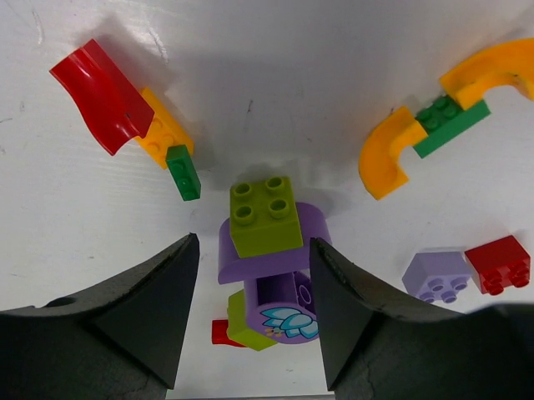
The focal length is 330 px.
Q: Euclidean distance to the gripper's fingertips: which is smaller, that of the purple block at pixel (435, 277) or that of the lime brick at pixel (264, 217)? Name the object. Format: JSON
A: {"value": "lime brick"}
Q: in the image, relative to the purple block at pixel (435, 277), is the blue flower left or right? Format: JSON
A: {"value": "left"}
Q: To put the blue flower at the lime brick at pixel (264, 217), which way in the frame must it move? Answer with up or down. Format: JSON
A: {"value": "up"}
